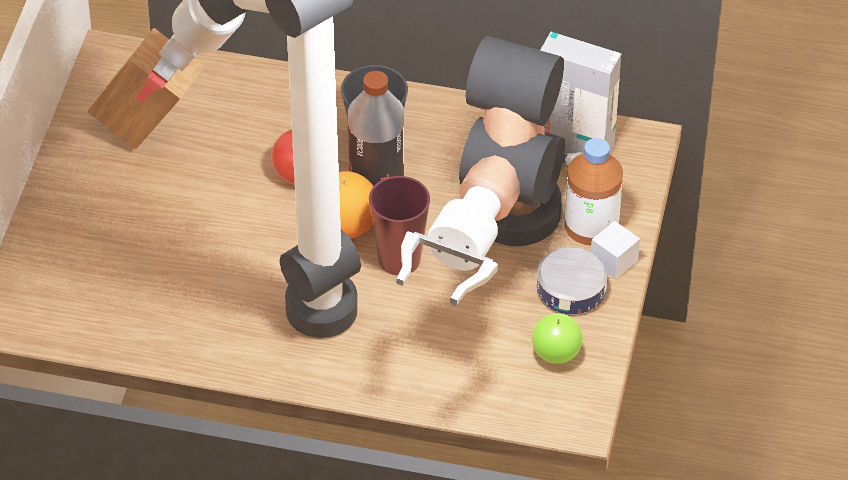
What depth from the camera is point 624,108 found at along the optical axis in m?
4.388

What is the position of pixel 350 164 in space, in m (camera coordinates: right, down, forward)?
(-0.091, -0.094, 3.830)

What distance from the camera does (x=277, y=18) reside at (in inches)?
131.55

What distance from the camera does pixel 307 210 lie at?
3565 mm

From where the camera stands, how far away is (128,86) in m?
3.790

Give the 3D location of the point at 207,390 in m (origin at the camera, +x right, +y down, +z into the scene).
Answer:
(-0.258, 0.179, 3.665)

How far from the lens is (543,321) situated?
3666 millimetres

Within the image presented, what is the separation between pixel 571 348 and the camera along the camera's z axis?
3.655 metres

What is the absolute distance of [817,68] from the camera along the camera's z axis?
5.067 metres

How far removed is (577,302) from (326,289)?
30.8 centimetres

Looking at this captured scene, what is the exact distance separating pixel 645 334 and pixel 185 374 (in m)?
1.198

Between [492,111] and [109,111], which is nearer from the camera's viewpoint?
[492,111]

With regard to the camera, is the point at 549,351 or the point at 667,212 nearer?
the point at 549,351

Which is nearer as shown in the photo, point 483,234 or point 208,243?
point 483,234

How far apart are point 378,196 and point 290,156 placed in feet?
0.500

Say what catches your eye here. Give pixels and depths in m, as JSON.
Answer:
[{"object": "block", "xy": [616, 249], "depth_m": 3.752}, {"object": "bottle", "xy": [592, 192], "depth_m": 3.736}]

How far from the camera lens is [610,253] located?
3.750 meters

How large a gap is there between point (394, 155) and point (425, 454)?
0.861 m
